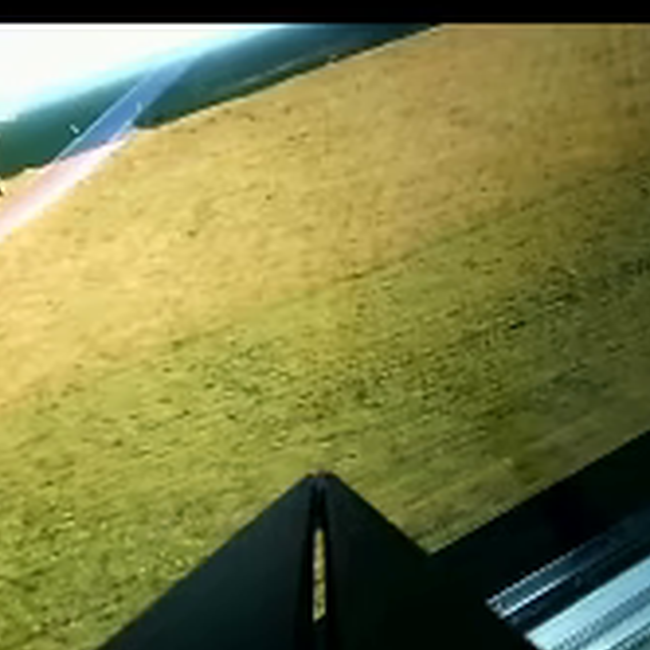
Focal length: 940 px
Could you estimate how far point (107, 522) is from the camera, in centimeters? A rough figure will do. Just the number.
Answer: 42
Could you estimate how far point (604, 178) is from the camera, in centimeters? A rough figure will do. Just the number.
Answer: 52
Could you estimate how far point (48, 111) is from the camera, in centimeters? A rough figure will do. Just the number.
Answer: 43
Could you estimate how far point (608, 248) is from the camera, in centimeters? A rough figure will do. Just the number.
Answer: 52
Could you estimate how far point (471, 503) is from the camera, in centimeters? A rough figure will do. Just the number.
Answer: 48
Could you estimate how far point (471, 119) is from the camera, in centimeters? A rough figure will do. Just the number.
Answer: 50
